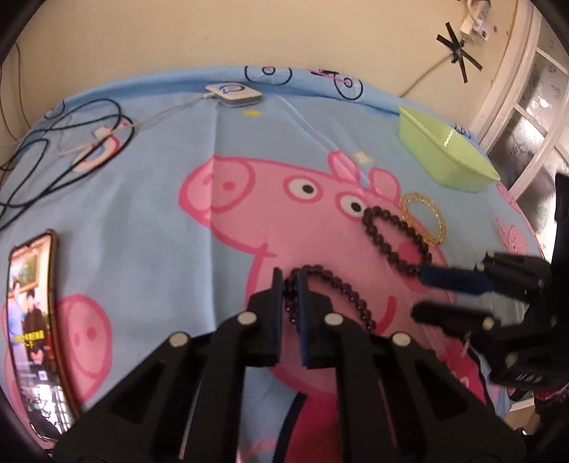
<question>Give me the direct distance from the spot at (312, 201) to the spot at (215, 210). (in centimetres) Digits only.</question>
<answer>7.6</answer>
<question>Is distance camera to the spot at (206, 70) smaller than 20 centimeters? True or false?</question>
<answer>false</answer>
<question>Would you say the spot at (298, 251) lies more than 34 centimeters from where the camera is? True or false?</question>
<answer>false</answer>
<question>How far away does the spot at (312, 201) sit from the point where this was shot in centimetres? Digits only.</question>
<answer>17.6</answer>
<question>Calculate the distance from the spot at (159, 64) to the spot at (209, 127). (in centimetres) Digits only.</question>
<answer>21.7</answer>
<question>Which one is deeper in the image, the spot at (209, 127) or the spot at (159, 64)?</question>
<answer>spot at (159, 64)</answer>
